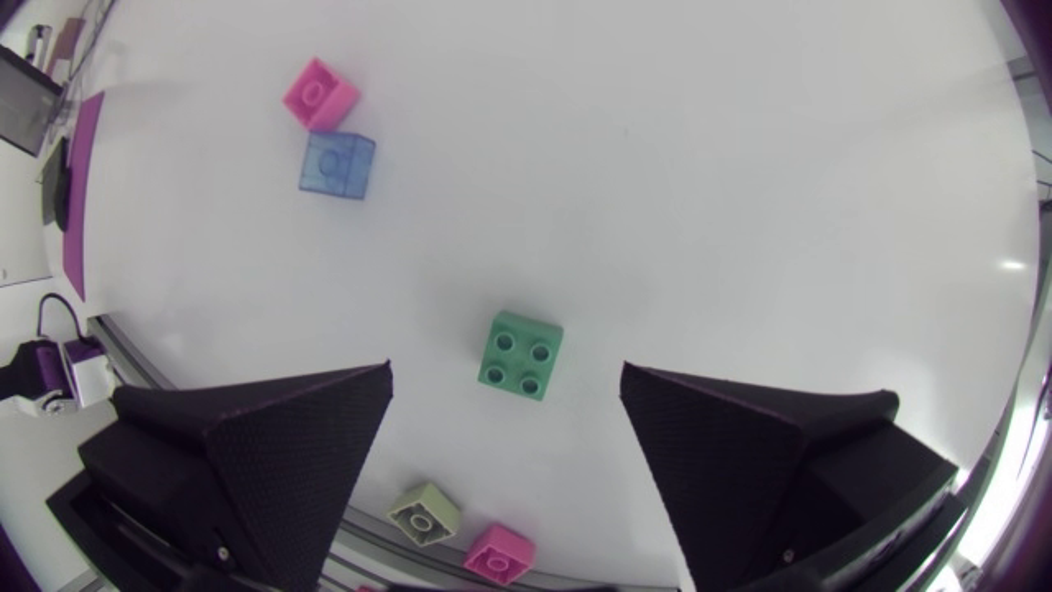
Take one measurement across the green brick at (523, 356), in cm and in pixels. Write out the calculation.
True size ≈ 3.0 cm
Endpoints: (487, 346), (553, 365)
Size in pixels = √((553 - 487)² + (365 - 346)²) = 69 px
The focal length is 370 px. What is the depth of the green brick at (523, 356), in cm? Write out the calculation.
Distance = focal length · true size / size in pixels = 370 · 3.0 / 69 = 16.1 cm
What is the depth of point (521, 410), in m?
0.18
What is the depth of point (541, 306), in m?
0.18
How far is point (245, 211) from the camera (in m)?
0.20
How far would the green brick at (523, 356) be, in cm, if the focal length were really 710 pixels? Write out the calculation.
Distance = focal length · true size / size in pixels = 710 · 3.0 / 69 = 30.9 cm
